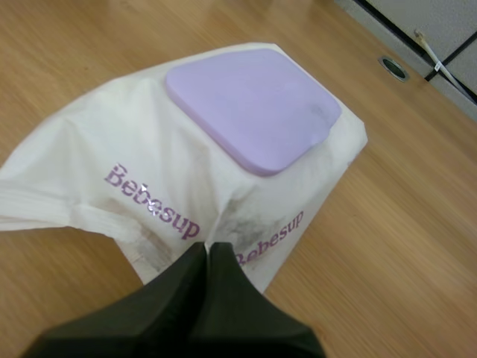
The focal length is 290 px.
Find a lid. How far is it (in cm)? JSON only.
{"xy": [250, 104], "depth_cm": 15.2}
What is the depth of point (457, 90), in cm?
59.5
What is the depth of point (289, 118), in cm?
16.1
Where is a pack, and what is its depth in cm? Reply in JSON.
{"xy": [150, 156], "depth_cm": 12.6}
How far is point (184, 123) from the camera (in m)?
0.131
